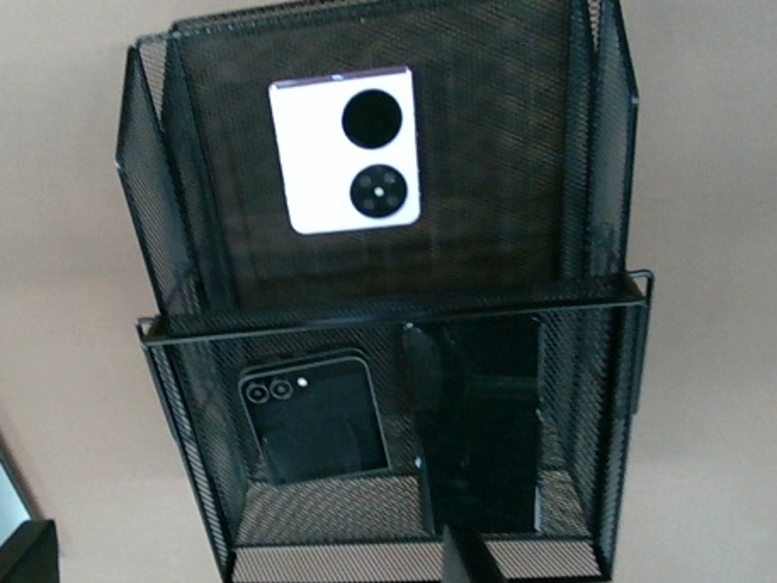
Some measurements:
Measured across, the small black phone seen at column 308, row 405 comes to 7.1 cm.
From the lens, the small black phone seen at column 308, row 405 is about 36.9 cm away.
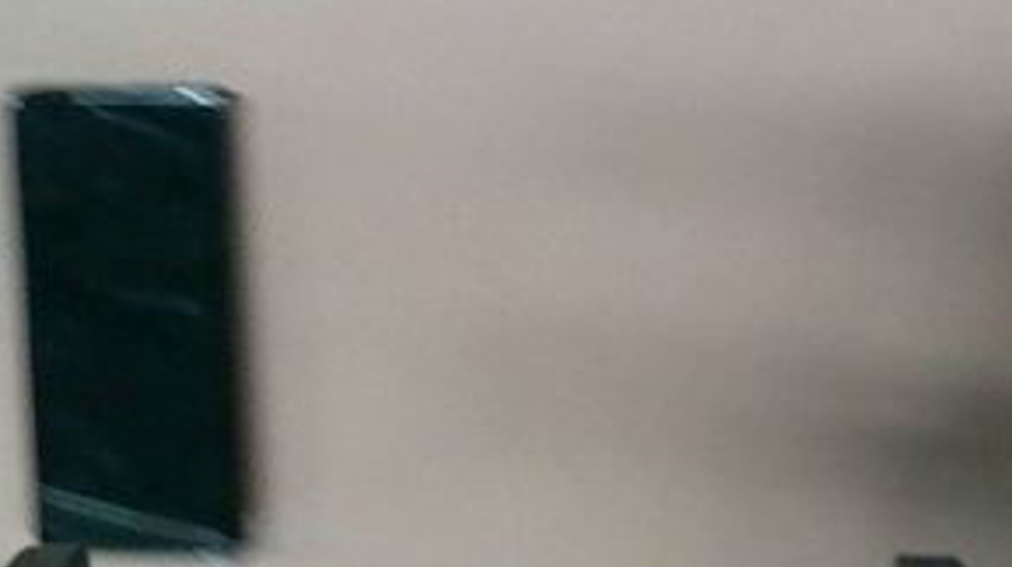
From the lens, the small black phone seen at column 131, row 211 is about 43.5 cm away.
